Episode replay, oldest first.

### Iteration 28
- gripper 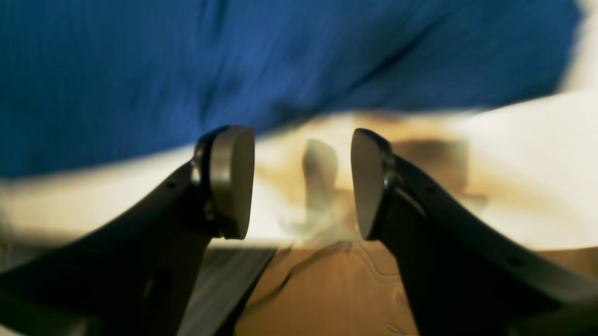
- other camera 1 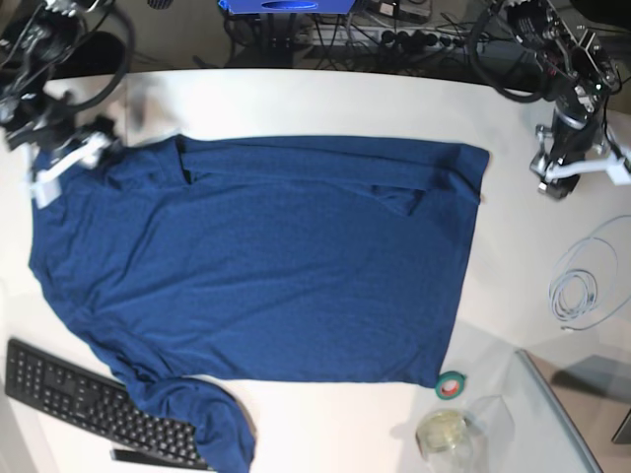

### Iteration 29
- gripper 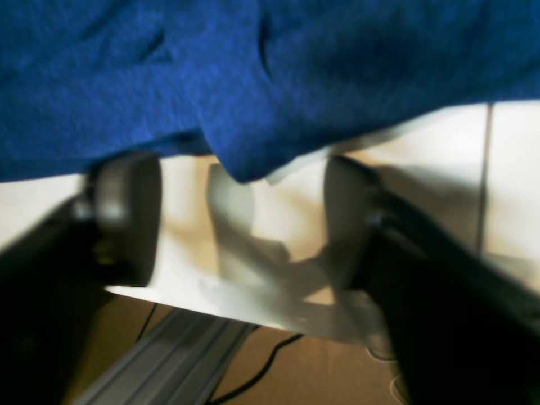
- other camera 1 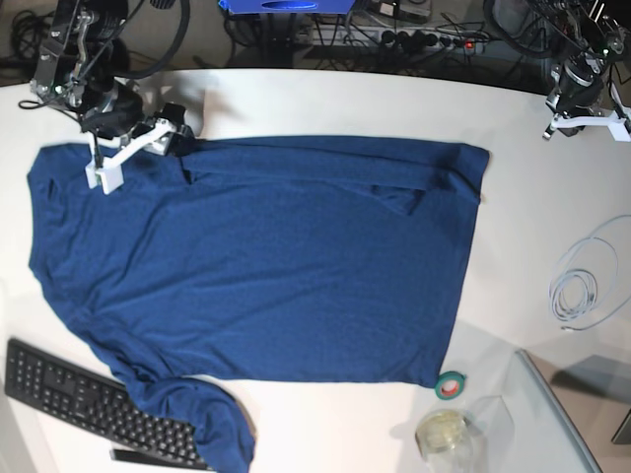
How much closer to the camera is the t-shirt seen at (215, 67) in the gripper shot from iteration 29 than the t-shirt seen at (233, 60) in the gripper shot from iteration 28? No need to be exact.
8 centimeters.
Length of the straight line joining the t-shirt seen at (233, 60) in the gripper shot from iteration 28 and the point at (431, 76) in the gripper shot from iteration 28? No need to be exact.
Approx. 14 centimeters.
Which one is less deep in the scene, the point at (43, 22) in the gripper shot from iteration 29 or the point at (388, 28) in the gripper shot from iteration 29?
The point at (388, 28) in the gripper shot from iteration 29.
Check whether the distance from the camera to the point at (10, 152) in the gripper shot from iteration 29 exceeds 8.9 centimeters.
Yes.
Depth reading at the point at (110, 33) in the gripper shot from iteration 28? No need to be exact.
Approx. 22 centimeters.
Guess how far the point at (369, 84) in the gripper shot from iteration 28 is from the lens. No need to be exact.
Approx. 17 centimeters.
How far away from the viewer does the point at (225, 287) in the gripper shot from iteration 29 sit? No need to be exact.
Approx. 18 centimeters.
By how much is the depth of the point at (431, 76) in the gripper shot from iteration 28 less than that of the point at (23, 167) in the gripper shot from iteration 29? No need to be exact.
4 centimeters.
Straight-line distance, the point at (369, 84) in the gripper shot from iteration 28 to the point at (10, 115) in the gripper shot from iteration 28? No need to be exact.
Approx. 42 centimeters.
